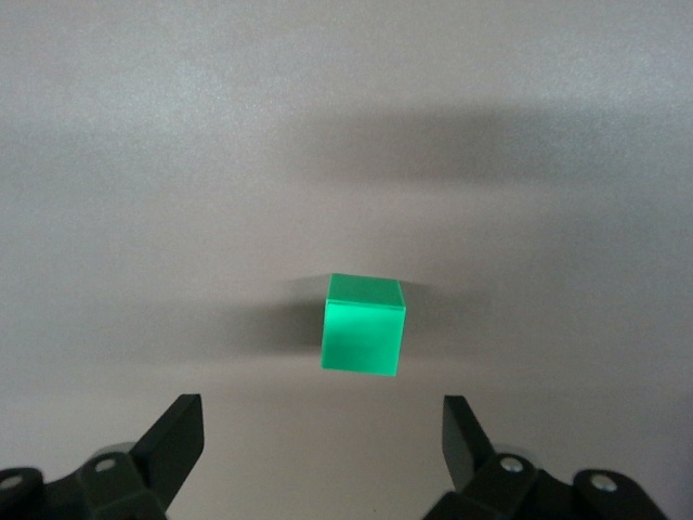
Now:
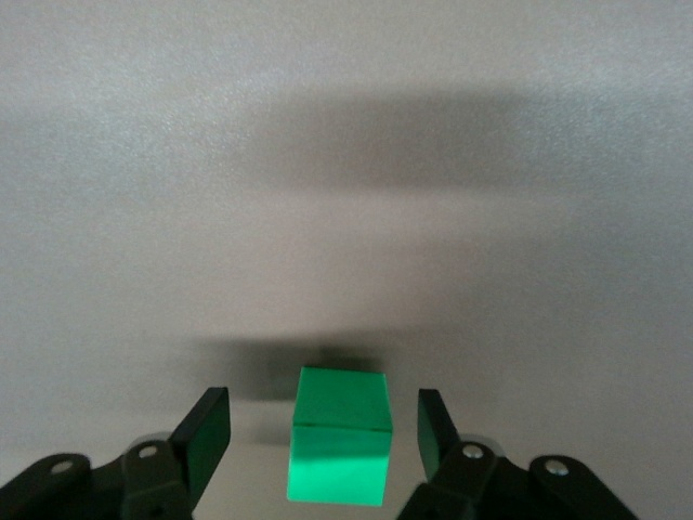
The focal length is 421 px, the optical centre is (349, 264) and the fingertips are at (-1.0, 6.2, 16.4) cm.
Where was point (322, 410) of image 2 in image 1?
[349, 297]
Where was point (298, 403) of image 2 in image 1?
[330, 292]
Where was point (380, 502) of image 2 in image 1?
[396, 376]
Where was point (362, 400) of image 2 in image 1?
[380, 292]
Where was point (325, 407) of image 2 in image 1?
[351, 295]
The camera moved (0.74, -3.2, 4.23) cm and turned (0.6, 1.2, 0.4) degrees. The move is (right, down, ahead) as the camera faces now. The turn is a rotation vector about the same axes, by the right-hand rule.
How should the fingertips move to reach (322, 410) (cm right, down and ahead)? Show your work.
In image 1: (349, 297)
Lens distortion: small
Without the rotation = (349, 297) rotated by (-0.6, -1.2, -0.4) degrees = (340, 301)
Disparity in y = 301 - 410 = -109 px
Pixels from centre = 301 - 264 = 37 px
Depth = (focal length * move down - pixels from centre * move ahead) / disparity = (421 * (-3.2) - 37 * 4.23) / (-109) = (-1347.2 - 156.51) / (-109) = -1503.71 / (-109) = 13.8 cm
Right of the camera = (x - centre x) * depth / focal length = (322 - 349) * 13.8 / 421 = -0.9 cm
Down from the camera = (y - centre y) * depth / focal length = (410 - 264) * 13.8 / 421 = 4.8 cm
From the fingertips = (right, down, depth) - fingertips = (-0.9, 4.8, 13.8) - (-1.0, 6.2, 16.4) = (0.1, -1.4, -2.6) cm
Between the fingers? maybe
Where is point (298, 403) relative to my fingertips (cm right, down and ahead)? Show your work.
In image 1: (330, 292)
Lens distortion: small
Without the rotation = (330, 292) rotated by (-0.6, -1.2, -0.4) degrees = (321, 297)
Disparity in y = 297 - 403 = -106 px
Pixels from centre = 297 - 264 = 33 px
Depth = (focal length * move down - pixels from centre * move ahead) / disparity = (421 * (-3.2) - 33 * 4.23) / (-106) = (-1347.2 - 139.59) / (-106) = -1486.79 / (-106) = 14.0 cm
Right of the camera = (x - centre x) * depth / focal length = (298 - 349) * 14.0 / 421 = -1.7 cm
Down from the camera = (y - centre y) * depth / focal length = (403 - 264) * 14.0 / 421 = 4.6 cm
From the fingertips = (right, down, depth) - fingertips = (-1.7, 4.6, 14.0) - (-1.0, 6.2, 16.4) = (-0.7, -1.6, -2.4) cm
Between the fingers? maybe
